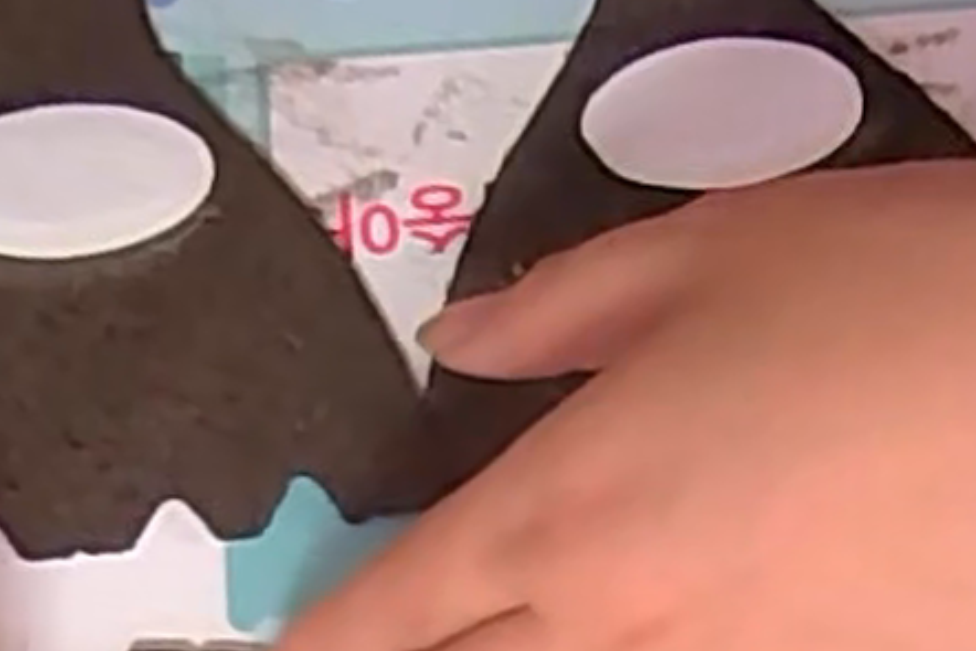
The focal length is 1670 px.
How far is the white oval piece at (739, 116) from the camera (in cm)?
30.8
